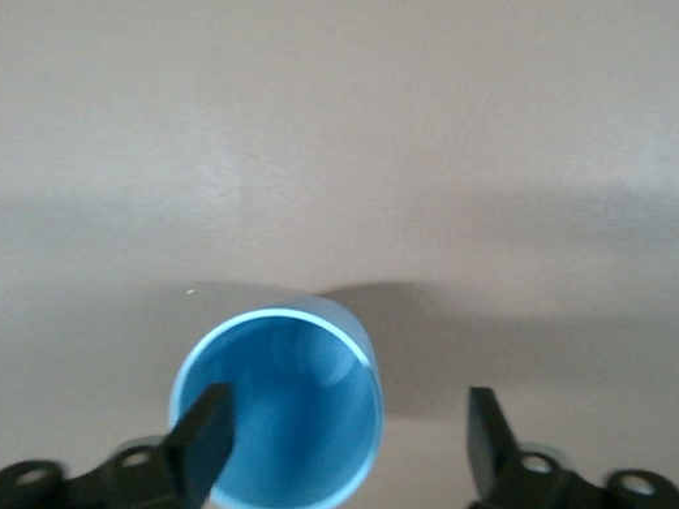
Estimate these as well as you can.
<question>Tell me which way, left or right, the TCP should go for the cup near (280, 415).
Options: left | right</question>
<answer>left</answer>
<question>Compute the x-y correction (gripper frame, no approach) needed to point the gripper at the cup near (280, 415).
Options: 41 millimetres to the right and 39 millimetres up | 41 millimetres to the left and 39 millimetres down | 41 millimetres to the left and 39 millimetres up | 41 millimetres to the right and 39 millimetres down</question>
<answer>41 millimetres to the left and 39 millimetres down</answer>
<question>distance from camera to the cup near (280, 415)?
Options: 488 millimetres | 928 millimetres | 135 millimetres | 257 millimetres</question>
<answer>257 millimetres</answer>
